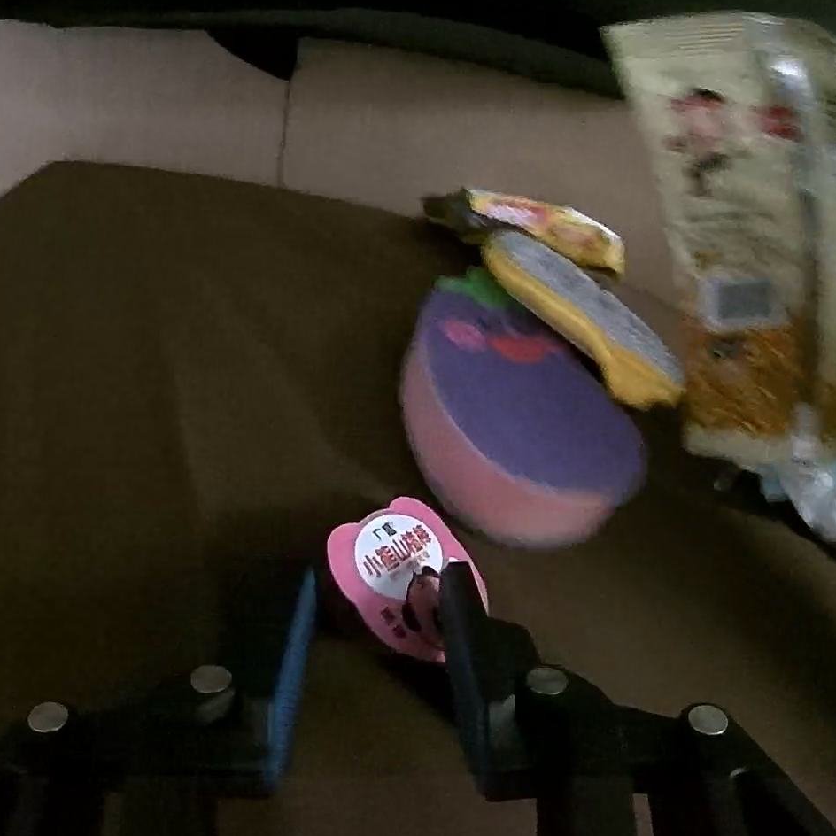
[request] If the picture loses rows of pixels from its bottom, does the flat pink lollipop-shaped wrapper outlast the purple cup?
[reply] No.
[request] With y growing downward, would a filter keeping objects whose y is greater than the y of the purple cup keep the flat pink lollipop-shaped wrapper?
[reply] Yes.
